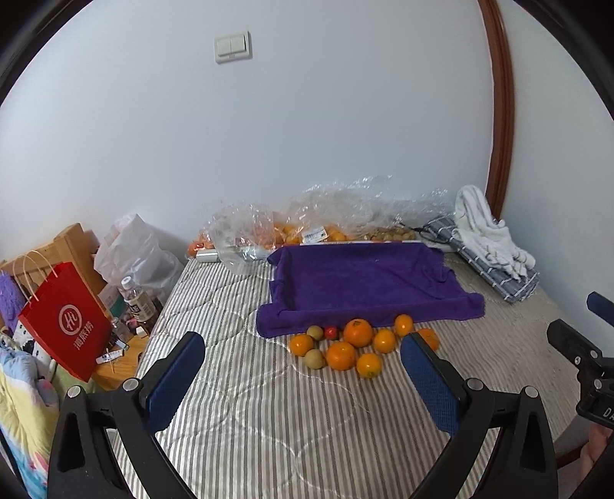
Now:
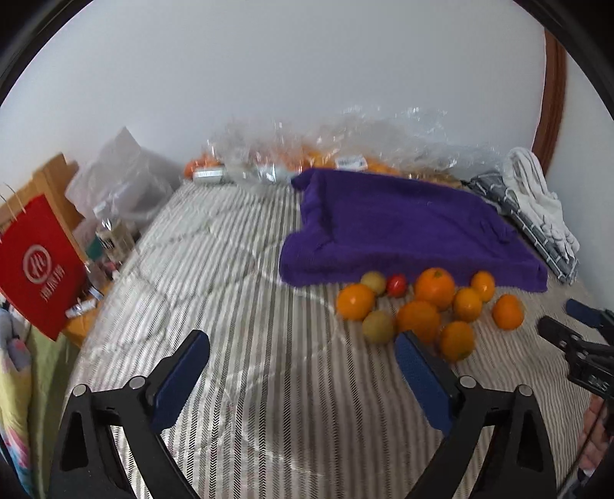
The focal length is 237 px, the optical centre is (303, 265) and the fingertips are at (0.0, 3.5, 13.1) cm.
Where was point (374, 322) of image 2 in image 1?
[311, 357]
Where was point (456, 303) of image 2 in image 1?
[376, 340]
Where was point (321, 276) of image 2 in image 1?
[282, 330]
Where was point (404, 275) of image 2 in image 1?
[336, 325]
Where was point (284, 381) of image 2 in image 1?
[259, 390]
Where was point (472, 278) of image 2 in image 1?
[395, 320]
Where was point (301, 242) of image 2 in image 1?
[269, 310]
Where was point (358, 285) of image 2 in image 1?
[303, 335]
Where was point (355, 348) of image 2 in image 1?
[301, 372]
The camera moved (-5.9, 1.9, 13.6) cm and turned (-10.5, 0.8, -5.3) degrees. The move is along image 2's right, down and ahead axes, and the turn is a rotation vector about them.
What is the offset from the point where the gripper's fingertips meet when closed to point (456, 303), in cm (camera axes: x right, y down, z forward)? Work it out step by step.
In image 1: (376, 340)
Lens distortion: too large to triangulate
Depth ≈ 18.9 cm
Right of the camera ≈ 14.5 cm
Down from the camera ≈ 3.5 cm
From the fingertips = (right, down, depth) − fingertips = (14.5, 3.5, 18.9) − (0.0, 3.5, 13.1) = (14.5, 0.0, 5.8) cm
Would closing now pinch that exact spot? no
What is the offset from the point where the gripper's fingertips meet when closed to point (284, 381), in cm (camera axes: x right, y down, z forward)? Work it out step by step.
In image 1: (259, 390)
Lens distortion: too large to triangulate
Depth ≈ 15.7 cm
Right of the camera ≈ -1.4 cm
Down from the camera ≈ 8.4 cm
From the fingertips = (right, down, depth) − fingertips = (-1.4, 8.4, 15.7) − (0.0, 3.5, 13.1) = (-1.4, 4.9, 2.6) cm
Would closing now pinch that exact spot? no
